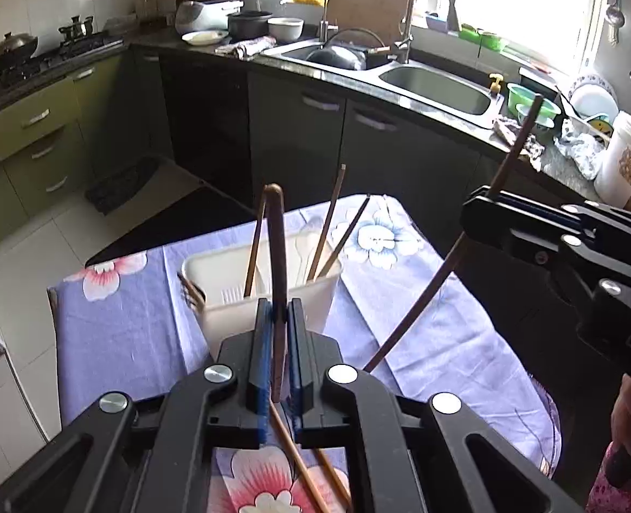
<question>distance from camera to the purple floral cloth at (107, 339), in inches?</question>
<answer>15.3 in</answer>
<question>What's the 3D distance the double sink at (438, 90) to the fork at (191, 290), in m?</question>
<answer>1.154 m</answer>
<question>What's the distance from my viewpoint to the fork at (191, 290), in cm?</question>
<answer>27.4 cm</answer>
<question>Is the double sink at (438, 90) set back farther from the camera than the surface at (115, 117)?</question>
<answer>no</answer>
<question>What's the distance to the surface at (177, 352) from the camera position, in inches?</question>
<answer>15.6 in</answer>
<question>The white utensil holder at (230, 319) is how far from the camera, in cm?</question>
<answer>29.2 cm</answer>
